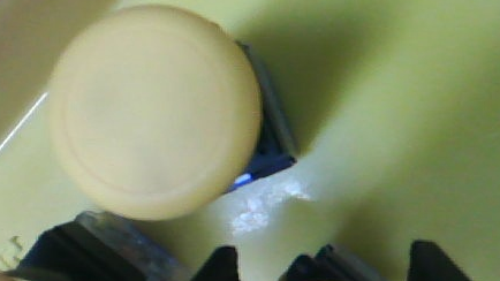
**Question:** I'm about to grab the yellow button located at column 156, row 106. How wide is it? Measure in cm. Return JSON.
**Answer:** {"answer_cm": 3.8}

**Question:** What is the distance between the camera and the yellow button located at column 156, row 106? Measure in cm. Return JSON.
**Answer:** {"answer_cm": 9.9}

